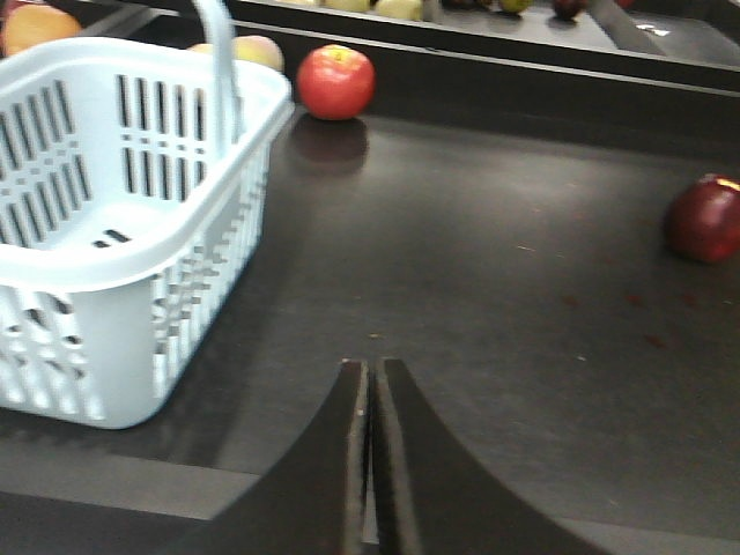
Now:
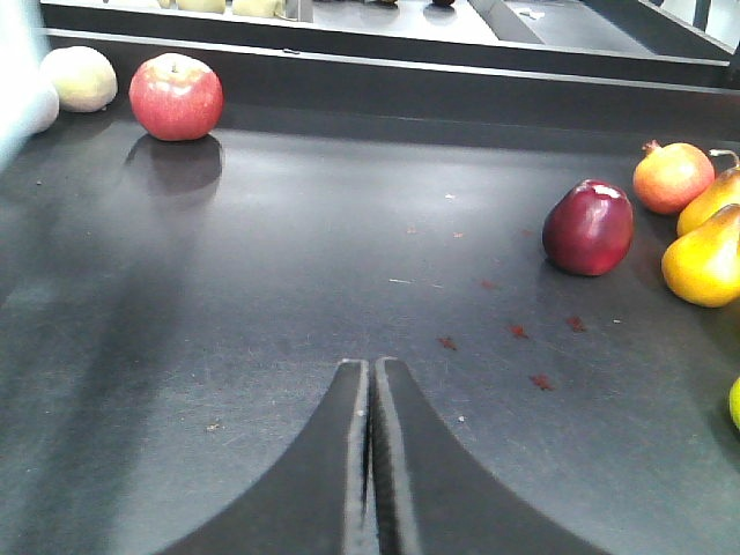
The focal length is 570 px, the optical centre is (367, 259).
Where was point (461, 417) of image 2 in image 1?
[582, 358]
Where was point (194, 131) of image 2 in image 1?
[348, 112]
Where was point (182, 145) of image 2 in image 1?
[333, 124]
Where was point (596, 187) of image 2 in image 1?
[718, 180]
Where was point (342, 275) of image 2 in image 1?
[475, 238]
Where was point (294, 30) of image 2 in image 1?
[432, 31]
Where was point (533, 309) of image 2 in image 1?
[649, 284]
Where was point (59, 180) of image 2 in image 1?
hidden
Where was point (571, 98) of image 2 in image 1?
[694, 107]
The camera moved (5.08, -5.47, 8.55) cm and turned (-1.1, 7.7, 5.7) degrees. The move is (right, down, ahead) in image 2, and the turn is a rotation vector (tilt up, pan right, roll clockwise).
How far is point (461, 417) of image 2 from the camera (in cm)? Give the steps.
In image 1: (582, 358)
Lens distortion: small
Corrected for the turn = (582, 358) rotated by (1.1, -7.7, -5.7) degrees = (506, 326)
Parallax in y = 326 - 417 = -91 px
Pixels from centre = 326 - 259 = 67 px
Depth = (focal length × move down - pixels from centre × move ahead) / parallax = (570 × (-5.47) - 67 × 8.55) / (-91) = (-3117.9 - 572.85) / (-91) = -3690.75 / (-91) = 40.6 cm
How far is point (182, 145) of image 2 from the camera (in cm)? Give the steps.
In image 1: (333, 124)
Lens distortion: small
Corrected for the turn = (333, 124) rotated by (1.1, -7.7, -5.7) degrees = (241, 118)
Parallax in x = 241 - 182 = 59 px
Pixels from centre = 241 - 367 = -126 px
Depth = (focal length × move right - pixels from centre × move ahead) / parallax = (570 × 5.08 - (-126) × 8.55) / 59 = (2895.6 - (-1077.3)) / 59 = 3972.9 / 59 = 67.3 cm
